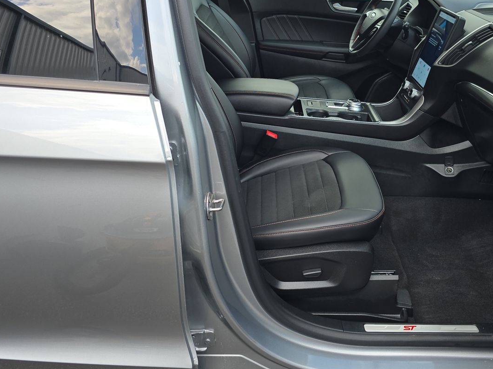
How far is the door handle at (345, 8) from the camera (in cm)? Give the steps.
Edges: (331, 5), (356, 12)
True size ≈ 12.7 cm
Size in the image = √((356 - 331)² + (12 - 5)²) = 26 px
Focal length ≈ 490 px
Distance from the camera = focal length · true size / size in the image = 490 · 12.7 / 26 = 239.3 cm
